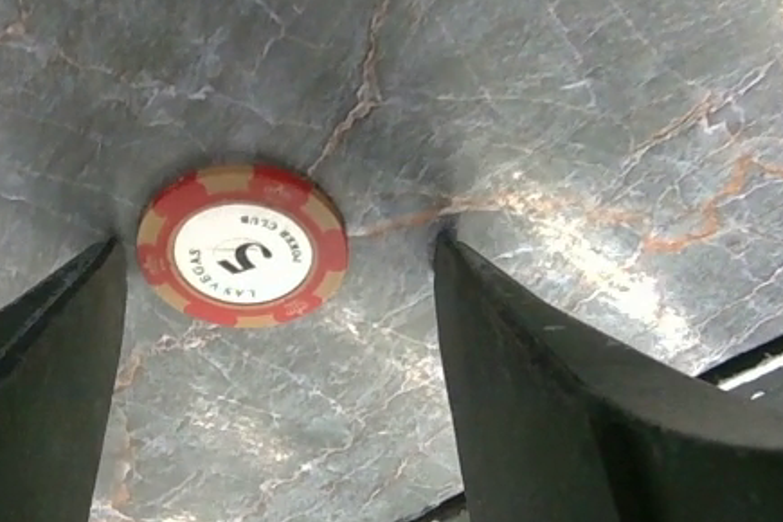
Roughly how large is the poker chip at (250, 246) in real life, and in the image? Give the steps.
Real span ≈ 3.9 cm
Endpoints: (137, 246), (346, 246)
Span in pixels = 346 − 137 = 209 px
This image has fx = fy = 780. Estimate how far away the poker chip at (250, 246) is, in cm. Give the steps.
Distance = focal length × real span ÷ span in pixels = 780 × 3.9 ÷ 209 = 14.6 cm
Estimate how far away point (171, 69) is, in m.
0.13
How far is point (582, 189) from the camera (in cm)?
14.0
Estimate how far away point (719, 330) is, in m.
0.16
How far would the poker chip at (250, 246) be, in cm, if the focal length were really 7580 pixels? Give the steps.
Distance = focal length × real span ÷ span in pixels = 7580 × 3.9 ÷ 209 = 141.4 cm
